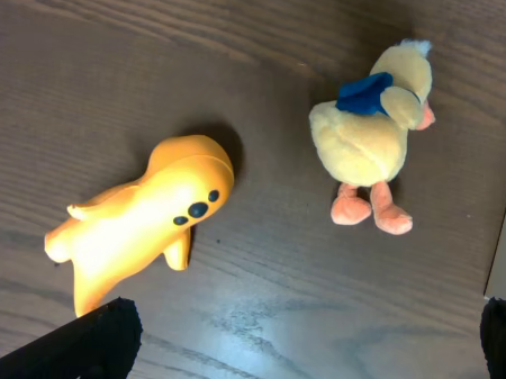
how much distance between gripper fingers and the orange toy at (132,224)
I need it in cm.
18.9cm.

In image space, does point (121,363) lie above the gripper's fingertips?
No.

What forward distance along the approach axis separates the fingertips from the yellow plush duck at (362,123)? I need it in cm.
17.7cm.

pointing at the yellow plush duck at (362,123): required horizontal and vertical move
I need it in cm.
Right by 3.9cm / up by 0.3cm.

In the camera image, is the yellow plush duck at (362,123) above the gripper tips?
Yes.

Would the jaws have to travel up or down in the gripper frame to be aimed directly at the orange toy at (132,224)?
Down.

